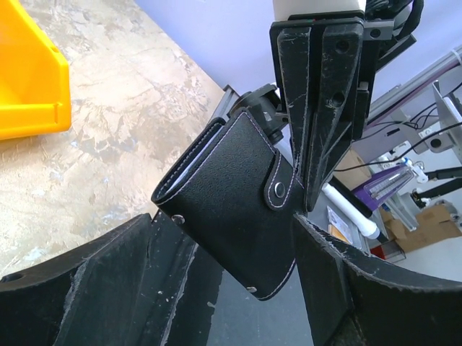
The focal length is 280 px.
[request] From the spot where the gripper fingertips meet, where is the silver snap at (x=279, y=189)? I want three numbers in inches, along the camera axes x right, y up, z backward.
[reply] (1.4, 0.6, -1.0)
